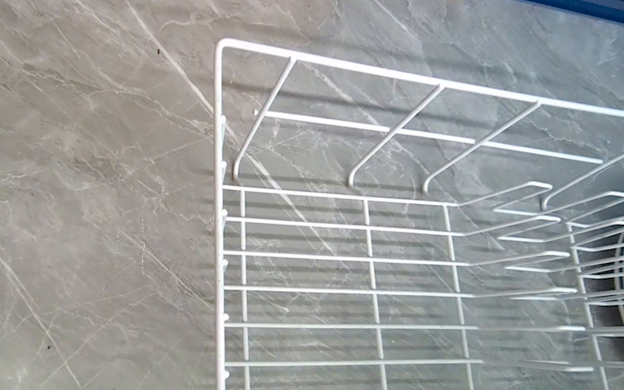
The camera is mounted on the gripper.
depth margin the point at (532, 56) over the point at (122, 102):
26.3cm
the point at (238, 196) depth (from camera):
34.7cm
the point at (548, 47) camera depth:
60.3cm
estimated depth of the point at (580, 265):
49.6cm
the point at (145, 359) depth (from camera):
27.0cm
viewer distance to the point at (36, 311):
24.3cm
spatial distance the point at (122, 102) to the point at (238, 196):
12.3cm
